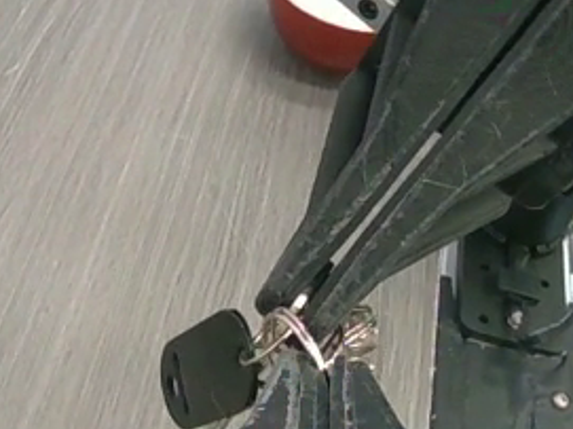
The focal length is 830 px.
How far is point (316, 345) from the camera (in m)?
0.162
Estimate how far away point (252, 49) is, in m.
0.597
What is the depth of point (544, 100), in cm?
15.6
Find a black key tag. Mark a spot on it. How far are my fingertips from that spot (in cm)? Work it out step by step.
Where the fingertips would meet: pixel (325, 372), depth ~ 14.9 cm
Black key tag: pixel (208, 383), depth ~ 18.5 cm
Forward = object depth - fingertip depth = 18.5 - 14.9 = 3.6 cm
Right of the fingertips ~ -2.7 cm
Down from the fingertips ~ 0.7 cm
Straight-line distance = sqrt(forward**2 + right**2 + down**2) = sqrt(3.6**2 + (-2.7)**2 + 0.7**2) = 4.6 cm
